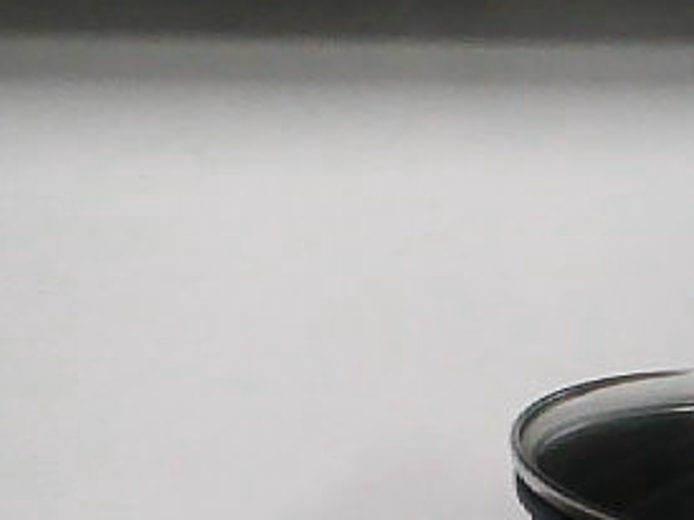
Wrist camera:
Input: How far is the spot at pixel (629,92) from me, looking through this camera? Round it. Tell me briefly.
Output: 58cm.
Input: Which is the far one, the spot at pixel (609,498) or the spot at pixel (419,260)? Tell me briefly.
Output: The spot at pixel (419,260) is deeper.
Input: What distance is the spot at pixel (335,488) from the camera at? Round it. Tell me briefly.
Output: 58cm from the camera.
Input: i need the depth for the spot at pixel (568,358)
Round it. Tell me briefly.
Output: Around 59cm.
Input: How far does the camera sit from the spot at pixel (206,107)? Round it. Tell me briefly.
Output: About 55cm from the camera.
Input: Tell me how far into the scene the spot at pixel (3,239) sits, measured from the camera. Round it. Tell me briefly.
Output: Around 54cm.
